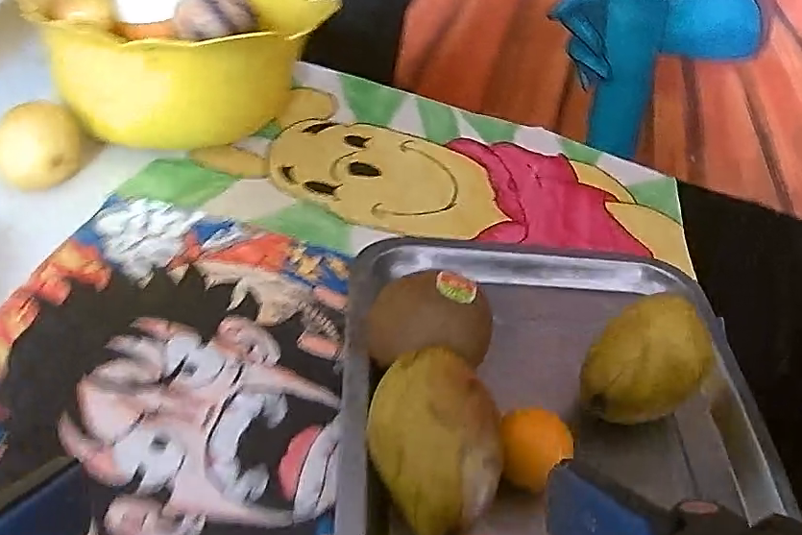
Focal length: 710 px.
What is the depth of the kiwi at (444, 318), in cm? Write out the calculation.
Physical size ≈ 5.5 cm
Opposite edges: (367, 317), (492, 320)
Size in the image = √((492 − 367)² + (320 − 317)²) = 125 px
Distance = focal length × physical size ÷ size in the image = 710 × 5.5 ÷ 125 = 31.2 cm
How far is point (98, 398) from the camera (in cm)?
29.3
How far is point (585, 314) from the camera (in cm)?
37.3
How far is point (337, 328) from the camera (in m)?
0.36
